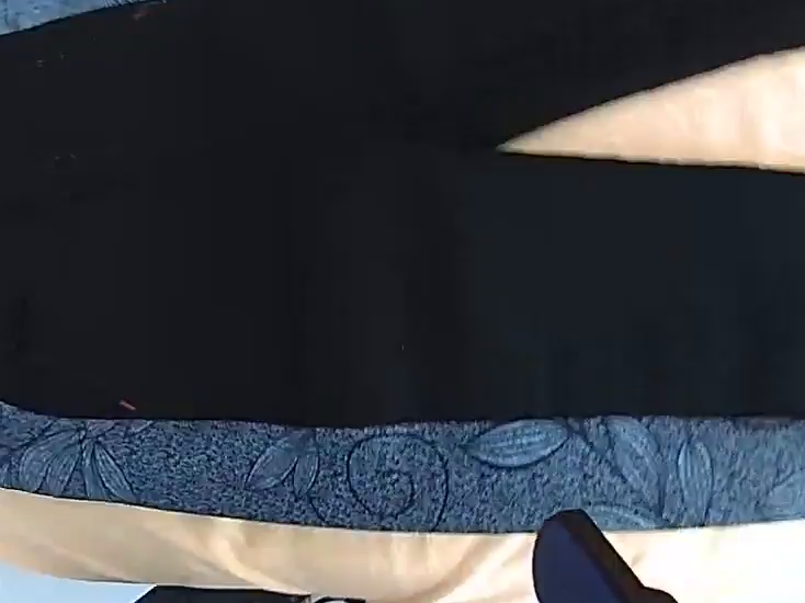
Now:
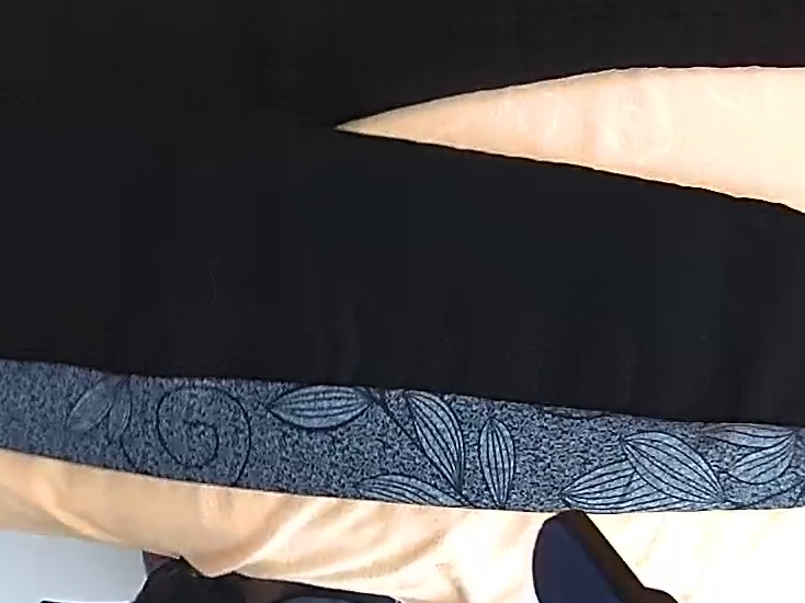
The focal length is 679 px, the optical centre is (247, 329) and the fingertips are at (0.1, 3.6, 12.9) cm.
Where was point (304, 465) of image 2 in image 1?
[505, 504]
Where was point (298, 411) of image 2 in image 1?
[497, 450]
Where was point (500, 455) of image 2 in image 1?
[698, 473]
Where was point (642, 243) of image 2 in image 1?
out of view
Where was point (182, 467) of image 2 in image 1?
[377, 517]
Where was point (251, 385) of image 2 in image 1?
[446, 427]
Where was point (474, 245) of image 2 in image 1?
[656, 258]
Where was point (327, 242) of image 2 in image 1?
[509, 269]
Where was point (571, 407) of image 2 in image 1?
[763, 416]
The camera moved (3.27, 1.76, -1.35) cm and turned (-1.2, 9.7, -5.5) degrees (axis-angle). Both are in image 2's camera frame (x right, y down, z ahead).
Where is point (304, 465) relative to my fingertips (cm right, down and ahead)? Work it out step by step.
In image 1: (505, 504)
Lens distortion: too large to triangulate
Depth ≈ 32.1 cm
Right of the camera = (x − centre x) × depth / focal length = (304 − 247) × 32.1 / 679 = 2.7 cm
Down from the camera = (y − centre y) × depth / focal length = (465 − 329) × 32.1 / 679 = 6.4 cm
From the fingertips = (right, down, depth) − fingertips = (2.7, 6.4, 32.1) − (0.1, 3.6, 12.9) = (2.6, 2.8, 19.2) cm
Is that point where the fingertips would close? no
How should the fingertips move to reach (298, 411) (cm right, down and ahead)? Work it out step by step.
In image 1: (497, 450)
Lens distortion: too large to triangulate
Depth ≈ 31.9 cm
Right of the camera = (x − centre x) × depth / focal length = (298 − 247) × 31.9 / 679 = 2.4 cm
Down from the camera = (y − centre y) × depth / focal length = (411 − 329) × 31.9 / 679 = 3.9 cm
From the fingertips = (right, down, depth) − fingertips = (2.4, 3.9, 31.9) − (0.1, 3.6, 12.9) = (2.3, 0.3, 19.0) cm
Is that point where the fingertips would close? no
